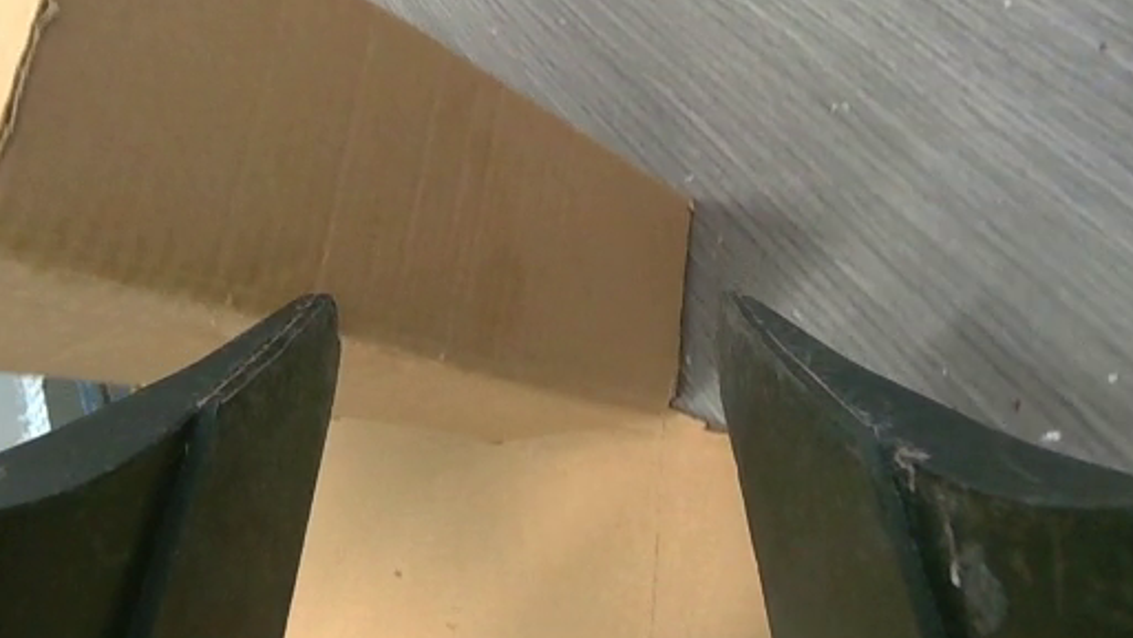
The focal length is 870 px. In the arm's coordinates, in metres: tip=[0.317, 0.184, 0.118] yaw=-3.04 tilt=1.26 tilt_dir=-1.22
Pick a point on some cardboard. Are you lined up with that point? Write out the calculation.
Cardboard: pixel (173, 133)
Spot straight below the gripper: (766, 364)
Offset right in the picture ≈ -0.024 m
Offset up in the picture ≈ 0.022 m
Picture right, in the arm's axes = (cos(yaw), sin(yaw)) = (cos(-3.04), sin(-3.04)) = (-0.995, -0.101)
Picture up, in the arm's axes = (-sin(yaw), cos(yaw)) = (0.101, -0.995)
Move = offset right * picture right + offset up * picture up = -0.024 * (-0.995, -0.101) + 0.022 * (0.101, -0.995) = (0.026, -0.019) m
Target = tip + move = (0.317, 0.184) + (0.026, -0.019) = (0.343, 0.165) m
Length of the move = sqrt(0.026^2 + (-0.019)^2) = 0.032 m
Lined up (within 0.02 m)? 0.032 >= 0.02, so no
